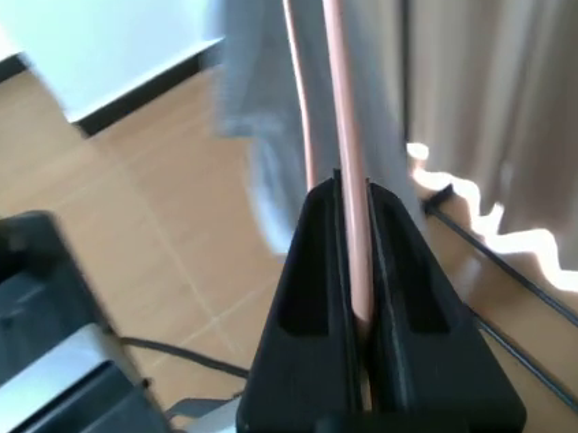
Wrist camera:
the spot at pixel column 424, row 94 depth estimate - 3.6 feet
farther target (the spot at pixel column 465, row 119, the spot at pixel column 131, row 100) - the spot at pixel column 131, row 100
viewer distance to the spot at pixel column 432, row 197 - 4.2 feet
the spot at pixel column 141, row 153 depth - 5.9 feet
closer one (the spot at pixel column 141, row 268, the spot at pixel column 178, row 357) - the spot at pixel column 178, row 357
